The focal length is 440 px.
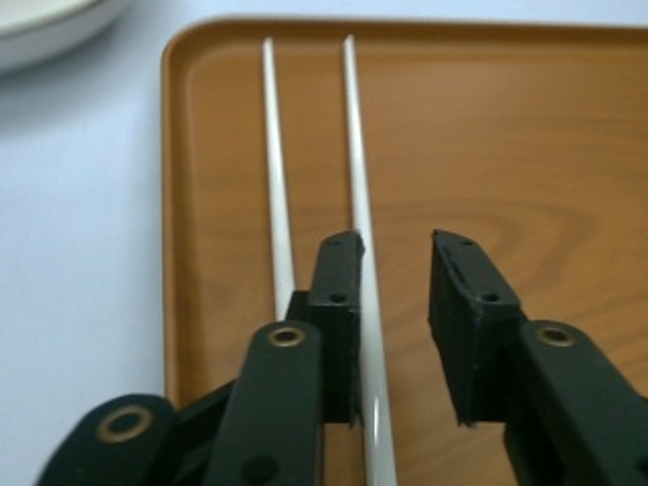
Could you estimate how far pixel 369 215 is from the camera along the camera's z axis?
0.157m

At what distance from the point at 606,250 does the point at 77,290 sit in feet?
0.600

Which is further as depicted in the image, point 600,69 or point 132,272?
point 600,69

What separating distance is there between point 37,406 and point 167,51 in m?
0.136

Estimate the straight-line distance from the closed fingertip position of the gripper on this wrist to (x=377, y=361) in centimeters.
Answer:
3.0

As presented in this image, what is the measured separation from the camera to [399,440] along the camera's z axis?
0.378ft

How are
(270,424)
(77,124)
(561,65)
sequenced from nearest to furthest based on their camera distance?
1. (270,424)
2. (77,124)
3. (561,65)

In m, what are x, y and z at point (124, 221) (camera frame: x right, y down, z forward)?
(-0.065, -0.007, 0.149)

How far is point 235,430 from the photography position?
5.2 centimetres

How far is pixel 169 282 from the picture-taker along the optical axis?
4.71 inches

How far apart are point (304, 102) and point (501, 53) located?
0.397ft

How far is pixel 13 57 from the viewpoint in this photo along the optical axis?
15.6cm

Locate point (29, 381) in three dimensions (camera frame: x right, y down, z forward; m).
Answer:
(-0.076, 0.036, 0.117)

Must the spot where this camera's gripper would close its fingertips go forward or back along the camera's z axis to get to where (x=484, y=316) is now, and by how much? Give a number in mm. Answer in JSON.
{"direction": "back", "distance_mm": 40}

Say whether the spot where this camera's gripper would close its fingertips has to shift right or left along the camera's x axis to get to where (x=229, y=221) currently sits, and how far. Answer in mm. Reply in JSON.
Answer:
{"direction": "left", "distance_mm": 48}

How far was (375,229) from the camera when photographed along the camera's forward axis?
15.5 centimetres

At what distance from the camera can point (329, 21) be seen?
210mm

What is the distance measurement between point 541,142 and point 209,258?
0.154m

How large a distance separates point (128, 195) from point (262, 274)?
57mm

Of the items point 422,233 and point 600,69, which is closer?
point 422,233

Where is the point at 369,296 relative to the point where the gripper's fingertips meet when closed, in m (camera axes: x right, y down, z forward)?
(-0.002, 0.009, 0.025)

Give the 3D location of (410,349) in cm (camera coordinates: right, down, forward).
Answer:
(2.6, 3.2, 13.0)

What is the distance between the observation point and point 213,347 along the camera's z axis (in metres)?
0.125

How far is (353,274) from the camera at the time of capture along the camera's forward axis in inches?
3.29

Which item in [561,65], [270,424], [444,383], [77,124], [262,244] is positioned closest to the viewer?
[270,424]

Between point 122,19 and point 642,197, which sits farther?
point 122,19

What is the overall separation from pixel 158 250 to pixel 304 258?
0.153 ft
